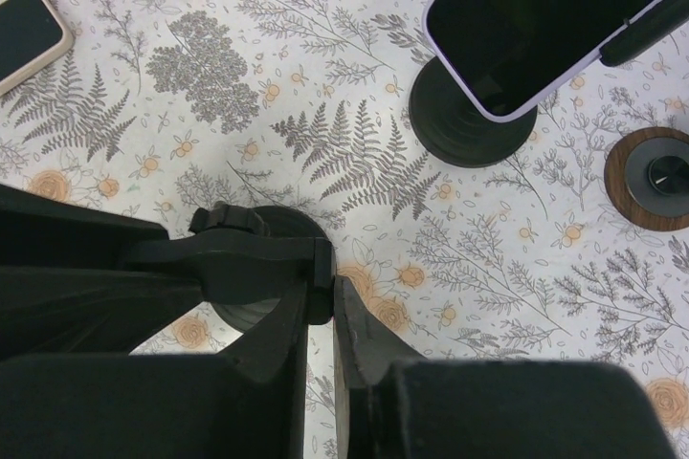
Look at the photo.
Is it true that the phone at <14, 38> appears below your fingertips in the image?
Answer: No.
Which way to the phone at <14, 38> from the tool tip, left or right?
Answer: Left.
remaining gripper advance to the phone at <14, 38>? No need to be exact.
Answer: 309 mm.
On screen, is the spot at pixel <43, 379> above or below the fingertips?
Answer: Below.
